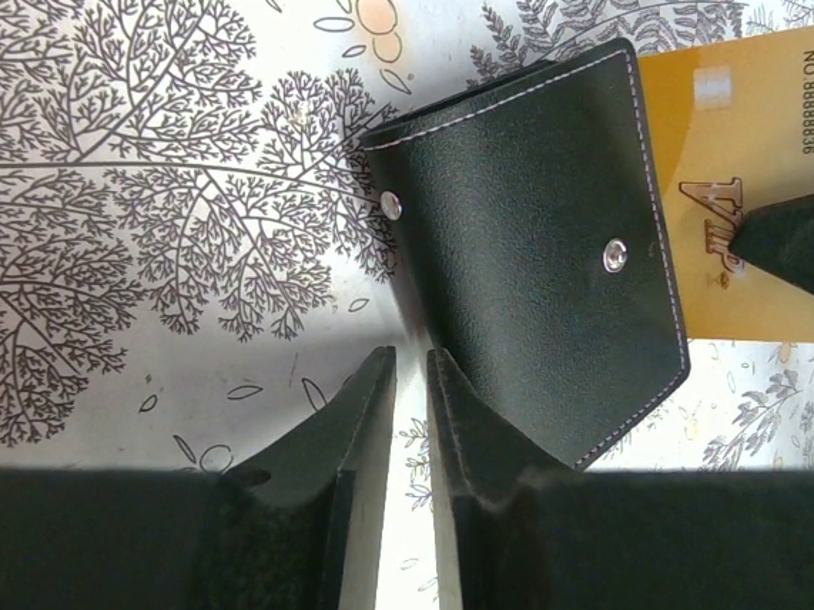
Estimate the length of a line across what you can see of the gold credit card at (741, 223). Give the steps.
Physical span ≈ 8.3 cm
Endpoints: (741, 39), (741, 339)
Span in pixels = 339 − 39 = 300 px
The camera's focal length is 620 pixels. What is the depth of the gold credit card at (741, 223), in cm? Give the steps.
Depth = focal length × physical span ÷ span in pixels = 620 × 8.3 ÷ 300 = 17.2 cm
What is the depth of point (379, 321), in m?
0.150
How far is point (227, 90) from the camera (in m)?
0.121
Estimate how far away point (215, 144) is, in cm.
12.1
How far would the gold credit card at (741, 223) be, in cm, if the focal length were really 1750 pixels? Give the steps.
Depth = focal length × physical span ÷ span in pixels = 1750 × 8.3 ÷ 300 = 48.4 cm
